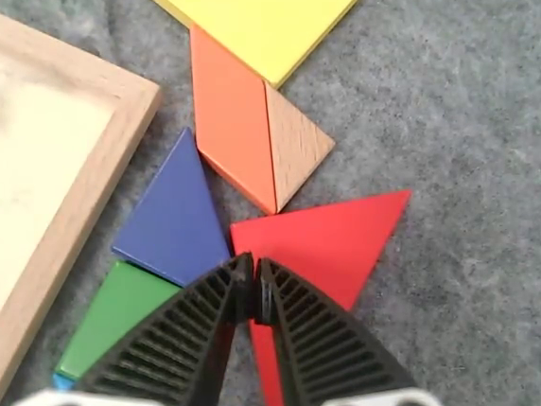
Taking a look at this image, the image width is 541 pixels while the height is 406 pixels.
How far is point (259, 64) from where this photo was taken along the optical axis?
0.157 metres

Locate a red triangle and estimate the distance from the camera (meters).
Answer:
(329, 240), 0.149 meters

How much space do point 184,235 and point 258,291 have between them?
33 millimetres

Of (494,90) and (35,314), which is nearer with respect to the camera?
(35,314)

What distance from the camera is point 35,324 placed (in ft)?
0.422

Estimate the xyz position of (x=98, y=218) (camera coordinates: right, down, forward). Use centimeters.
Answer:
(-5.7, 0.5, 14.4)

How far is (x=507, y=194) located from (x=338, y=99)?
7.7cm

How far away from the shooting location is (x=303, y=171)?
0.154 metres

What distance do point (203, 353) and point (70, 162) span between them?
86mm

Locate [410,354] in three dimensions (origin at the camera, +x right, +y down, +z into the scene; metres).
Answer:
(0.049, 0.052, 0.150)

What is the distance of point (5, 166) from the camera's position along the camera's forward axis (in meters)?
0.140

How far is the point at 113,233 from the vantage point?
14.4 centimetres

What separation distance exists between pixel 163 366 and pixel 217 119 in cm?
8.9

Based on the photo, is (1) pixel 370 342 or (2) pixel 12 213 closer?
(1) pixel 370 342

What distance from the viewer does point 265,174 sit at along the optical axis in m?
0.150

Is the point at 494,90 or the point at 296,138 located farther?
the point at 494,90

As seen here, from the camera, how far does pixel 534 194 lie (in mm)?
173

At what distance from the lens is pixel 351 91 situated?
17.1 cm
